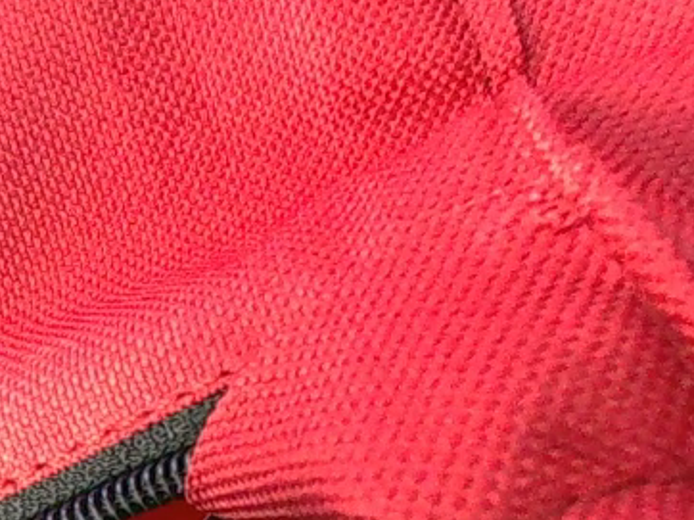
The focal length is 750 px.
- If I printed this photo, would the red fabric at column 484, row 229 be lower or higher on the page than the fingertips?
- higher
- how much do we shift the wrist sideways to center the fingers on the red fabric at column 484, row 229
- right: 1.0 in
